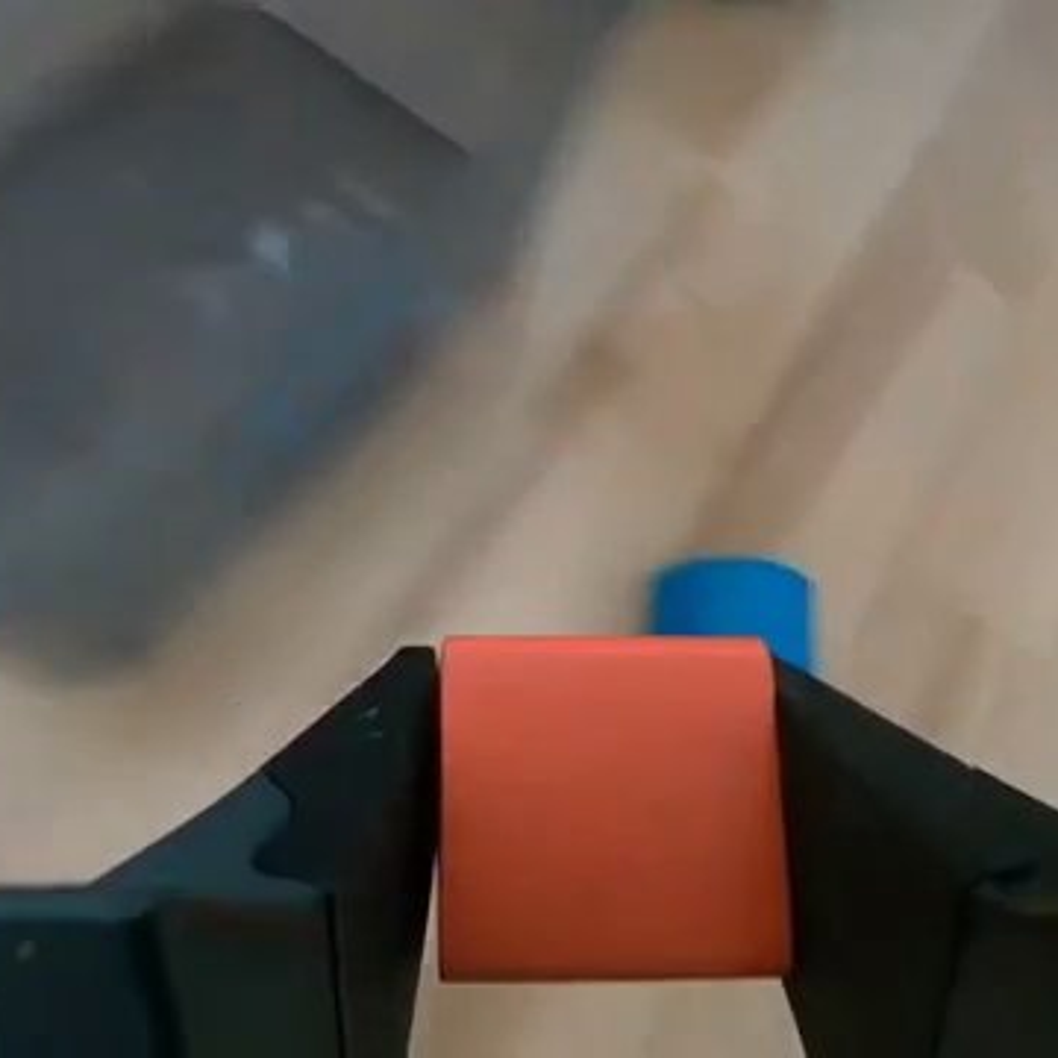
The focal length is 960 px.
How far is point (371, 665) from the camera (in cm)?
21.0
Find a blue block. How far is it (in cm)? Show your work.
Position in the image: (736, 598)
Edges: (650, 581), (816, 621)
Size in pixels = √((816 - 650)² + (621 - 581)²) = 171 px
Actual size ≈ 3.8 cm
Distance = focal length × actual size / size in pixels = 960 × 3.8 / 171 = 21.3 cm
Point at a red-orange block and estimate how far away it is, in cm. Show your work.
Position in the image: (609, 806)
Edges: (615, 639), (615, 980)
Size in pixels = 980 - 639 = 341 px
Actual size ≈ 2.9 cm
Distance = focal length × actual size / size in pixels = 960 × 2.9 / 341 = 8.2 cm
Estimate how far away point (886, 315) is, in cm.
26.9
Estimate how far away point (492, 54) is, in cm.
27.9
